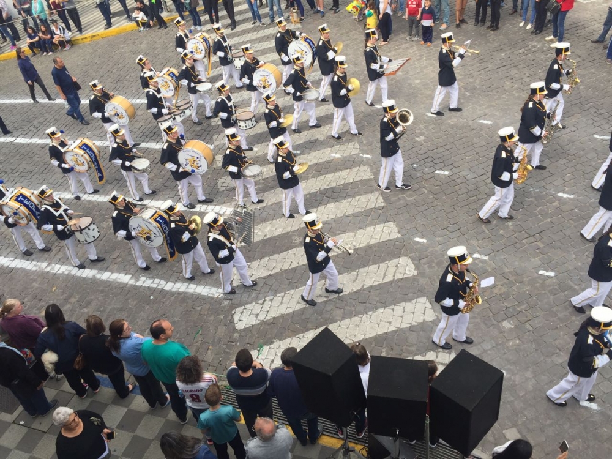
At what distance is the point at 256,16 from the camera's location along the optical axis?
20.8m

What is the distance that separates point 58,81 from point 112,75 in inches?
126

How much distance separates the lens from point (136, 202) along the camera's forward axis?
13.4 meters

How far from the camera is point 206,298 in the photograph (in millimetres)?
10617

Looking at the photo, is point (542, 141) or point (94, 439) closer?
point (94, 439)

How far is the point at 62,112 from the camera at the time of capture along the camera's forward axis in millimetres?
17734

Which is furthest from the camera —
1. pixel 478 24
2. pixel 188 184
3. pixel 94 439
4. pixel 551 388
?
pixel 478 24

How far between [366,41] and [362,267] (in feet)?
23.4

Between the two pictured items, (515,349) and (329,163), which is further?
(329,163)

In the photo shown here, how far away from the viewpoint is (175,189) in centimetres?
1369

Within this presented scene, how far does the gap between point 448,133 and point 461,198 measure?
2.63m

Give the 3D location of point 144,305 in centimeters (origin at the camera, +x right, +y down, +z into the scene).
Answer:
(-313, 146, 1070)

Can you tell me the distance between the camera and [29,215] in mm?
11516

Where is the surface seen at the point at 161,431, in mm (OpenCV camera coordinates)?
(-2095, 2919, 7996)

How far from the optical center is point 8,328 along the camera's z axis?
8.07m

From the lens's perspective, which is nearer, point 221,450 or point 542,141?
point 221,450

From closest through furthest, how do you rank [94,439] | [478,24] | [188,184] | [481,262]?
[94,439] → [481,262] → [188,184] → [478,24]

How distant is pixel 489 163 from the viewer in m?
12.6

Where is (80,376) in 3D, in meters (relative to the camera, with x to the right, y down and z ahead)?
(-3.47, 2.26, 8.50)

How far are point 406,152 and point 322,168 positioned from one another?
81.7 inches

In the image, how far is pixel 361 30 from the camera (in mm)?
18844

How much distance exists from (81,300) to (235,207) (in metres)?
3.83

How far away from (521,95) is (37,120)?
47.6ft
